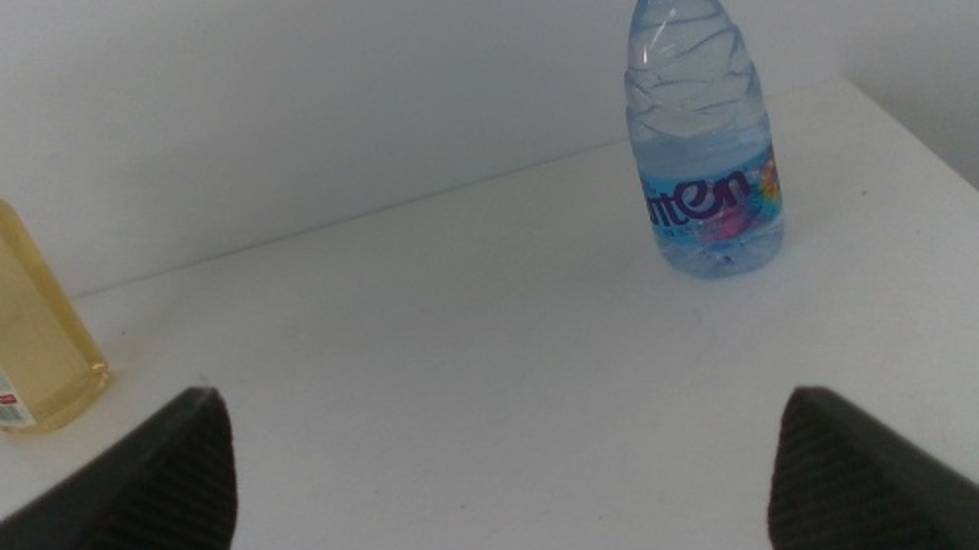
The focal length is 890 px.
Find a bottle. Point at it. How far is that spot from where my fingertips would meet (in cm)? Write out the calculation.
Where the fingertips would meet: pixel (506, 452), depth ≈ 11.9 cm
Bottle: pixel (700, 131), depth ≈ 40.3 cm
Ahead = object depth - fingertip depth = 40.3 - 11.9 = 28.4 cm
Right of the fingertips ≈ 10.3 cm
Down from the fingertips ≈ -6.9 cm
Distance = sqrt(ahead^2 + right^2 + down^2) = sqrt(28.4^2 + 10.3^2 + (-6.9)^2) = 31.0 cm
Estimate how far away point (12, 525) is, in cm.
8.2
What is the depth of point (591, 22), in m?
0.59
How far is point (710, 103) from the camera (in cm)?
39.7
